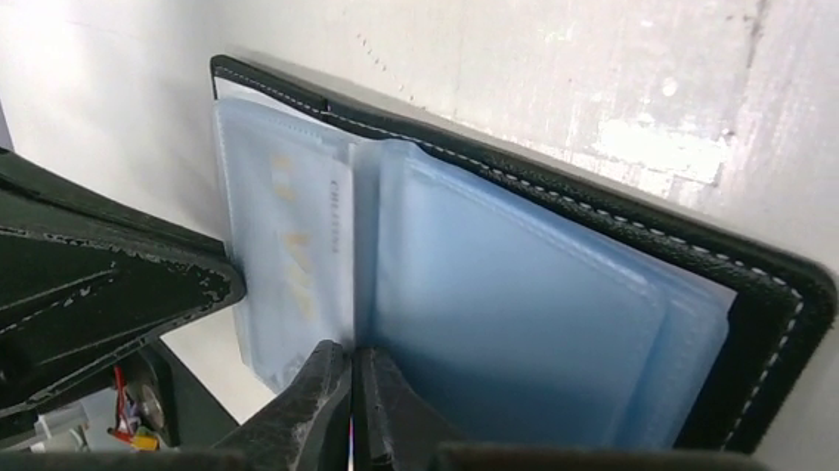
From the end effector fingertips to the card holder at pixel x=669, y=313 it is 8 cm.
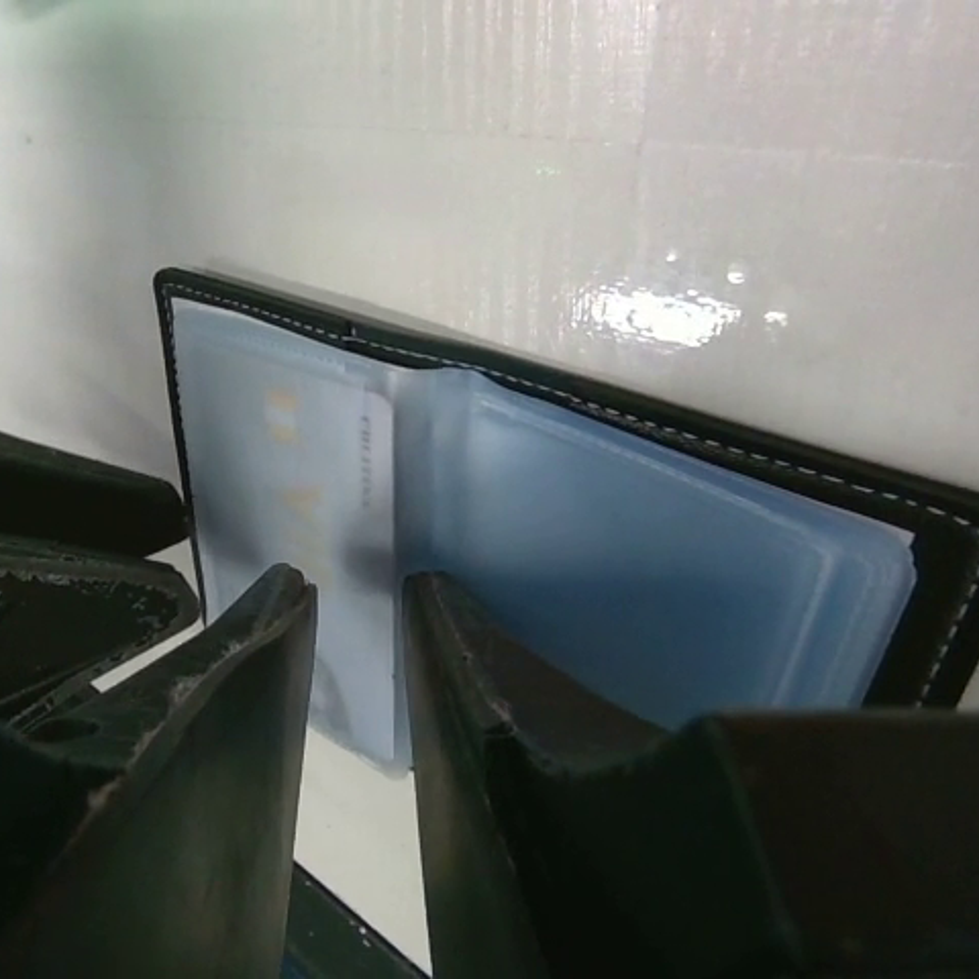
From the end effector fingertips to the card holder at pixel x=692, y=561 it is 6 cm.
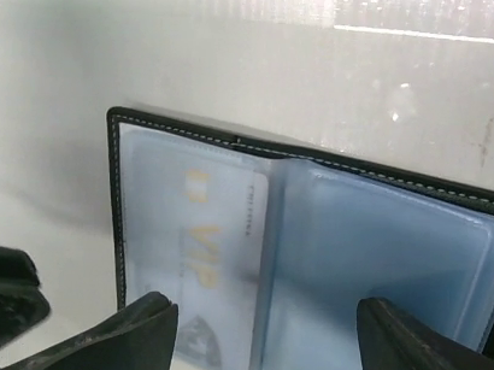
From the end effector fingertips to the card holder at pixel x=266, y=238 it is 3 cm.
